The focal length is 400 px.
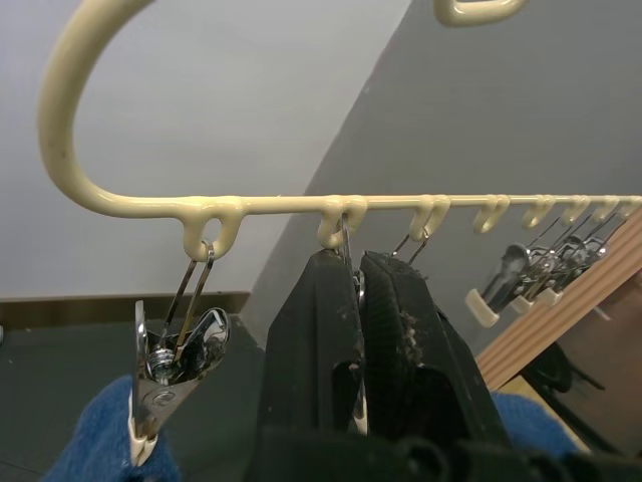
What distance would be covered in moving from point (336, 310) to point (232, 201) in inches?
1.63

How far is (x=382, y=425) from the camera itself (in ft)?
0.22

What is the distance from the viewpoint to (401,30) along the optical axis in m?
0.80

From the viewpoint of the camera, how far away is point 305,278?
83 mm

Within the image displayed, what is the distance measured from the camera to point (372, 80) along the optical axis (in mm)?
857

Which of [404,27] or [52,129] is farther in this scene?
[404,27]

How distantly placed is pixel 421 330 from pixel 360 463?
0.03 metres

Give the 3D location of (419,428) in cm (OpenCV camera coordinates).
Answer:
(1.6, 3.1, 6.4)

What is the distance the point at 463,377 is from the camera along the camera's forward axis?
66mm

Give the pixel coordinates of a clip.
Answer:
(361, 285)

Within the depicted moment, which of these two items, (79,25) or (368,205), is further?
(368,205)

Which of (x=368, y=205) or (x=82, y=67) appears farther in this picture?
(x=368, y=205)

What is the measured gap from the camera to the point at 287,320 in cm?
7.3

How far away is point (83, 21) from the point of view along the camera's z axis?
7.4 centimetres

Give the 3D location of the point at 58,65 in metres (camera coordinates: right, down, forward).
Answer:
(-0.051, -0.034, 0.076)

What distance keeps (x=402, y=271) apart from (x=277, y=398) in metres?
0.04

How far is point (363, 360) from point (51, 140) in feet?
0.25

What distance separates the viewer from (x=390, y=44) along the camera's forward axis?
2.695 feet
